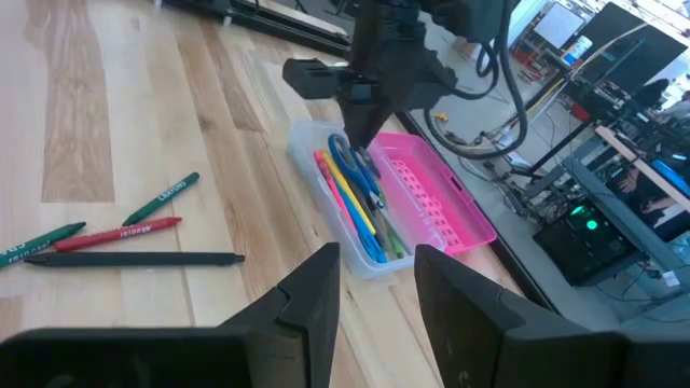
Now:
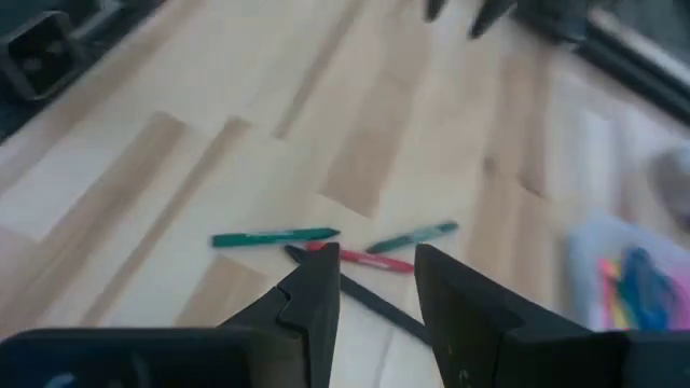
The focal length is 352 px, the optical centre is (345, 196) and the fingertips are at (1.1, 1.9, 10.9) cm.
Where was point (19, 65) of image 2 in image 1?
out of view
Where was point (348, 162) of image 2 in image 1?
[58, 164]
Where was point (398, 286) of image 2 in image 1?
[168, 238]
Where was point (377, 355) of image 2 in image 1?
[180, 295]
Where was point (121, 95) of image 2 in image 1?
out of view
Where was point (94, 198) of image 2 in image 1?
out of view
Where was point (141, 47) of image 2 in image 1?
out of view
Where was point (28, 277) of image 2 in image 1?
out of view
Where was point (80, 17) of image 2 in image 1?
out of view
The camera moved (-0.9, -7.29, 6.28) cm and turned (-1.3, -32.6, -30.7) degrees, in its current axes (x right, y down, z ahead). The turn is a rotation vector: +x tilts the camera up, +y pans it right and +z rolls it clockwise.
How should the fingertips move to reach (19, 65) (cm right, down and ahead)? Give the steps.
Match in image 1: out of view, so can't triangulate
Depth ≈ 19.3 cm
Right of the camera ≈ -18.1 cm
Down from the camera ≈ -7.3 cm
Offset = (right, down, depth) − fingertips = (-18.1, -7.3, 19.3) − (1.1, 1.9, 10.9) = (-19.2, -9.2, 8.4) cm
Is that point where the fingertips would close? no
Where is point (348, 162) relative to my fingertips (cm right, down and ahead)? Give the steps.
Match in image 1: (58, 164)
Lens distortion: small
Corrected for the turn = (58, 164) rotated by (1.3, 32.6, 30.7) degrees = (340, 96)
Shift in y = 96 − 162 = -66 px
Pixels from centre = 96 − 196 = -100 px
Depth = (focal length × move down − pixels from centre × move ahead) ÷ shift = (352 × (-7.29) − (-100) × 6.28) ÷ (-66) = (-2566.08 − (-628)) ÷ (-66) = -1938.08 ÷ (-66) = 29.4 cm
Right of the camera = (x − centre x) × depth ÷ focal length = (348 − 345) × 29.4 ÷ 352 = 0.3 cm
Down from the camera = (y − centre y) × depth ÷ focal length = (162 − 196) × 29.4 ÷ 352 = -2.8 cm
Offset = (right, down, depth) − fingertips = (0.3, -2.8, 29.4) − (1.1, 1.9, 10.9) = (-0.8, -4.7, 18.5) cm
Is that point where the fingertips would close? no
